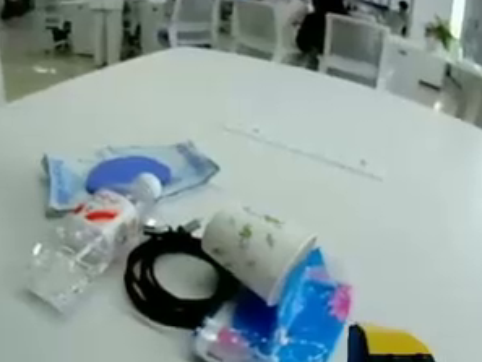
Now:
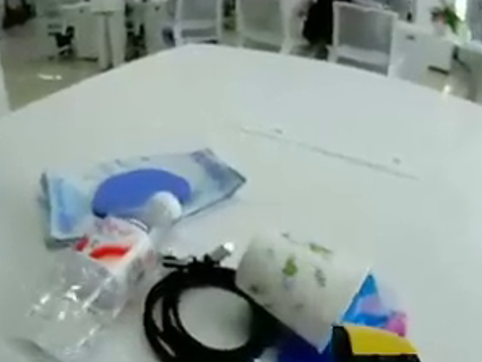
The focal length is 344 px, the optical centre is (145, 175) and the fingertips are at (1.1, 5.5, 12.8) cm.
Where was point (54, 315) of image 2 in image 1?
[49, 268]
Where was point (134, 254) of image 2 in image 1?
[121, 220]
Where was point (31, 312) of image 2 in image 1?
[29, 266]
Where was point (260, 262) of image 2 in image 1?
[222, 229]
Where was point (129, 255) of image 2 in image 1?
[116, 220]
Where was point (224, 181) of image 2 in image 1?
[202, 169]
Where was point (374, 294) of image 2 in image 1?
[321, 266]
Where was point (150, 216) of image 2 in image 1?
[135, 192]
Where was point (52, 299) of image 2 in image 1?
[48, 256]
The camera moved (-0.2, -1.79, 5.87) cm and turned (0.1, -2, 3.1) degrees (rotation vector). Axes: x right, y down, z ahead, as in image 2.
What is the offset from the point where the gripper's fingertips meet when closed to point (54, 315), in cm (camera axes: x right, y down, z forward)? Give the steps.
Match in image 1: (49, 268)
Lens distortion: too large to triangulate
Depth by eye ≈ 23.5 cm
Right of the camera ≈ -6.8 cm
Down from the camera ≈ 10.4 cm
From the fingertips = (right, down, depth) − fingertips = (-6.8, 10.4, 23.5) − (1.1, 5.5, 12.8) = (-7.9, 4.9, 10.7) cm
Between the fingers? no
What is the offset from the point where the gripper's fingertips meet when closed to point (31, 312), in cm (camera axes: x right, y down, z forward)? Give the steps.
Match in image 1: (29, 266)
Lens distortion: too large to triangulate
Depth by eye ≈ 25.5 cm
Right of the camera ≈ -9.3 cm
Down from the camera ≈ 11.2 cm
From the fingertips = (right, down, depth) − fingertips = (-9.3, 11.2, 25.5) − (1.1, 5.5, 12.8) = (-10.4, 5.7, 12.7) cm
Between the fingers? no
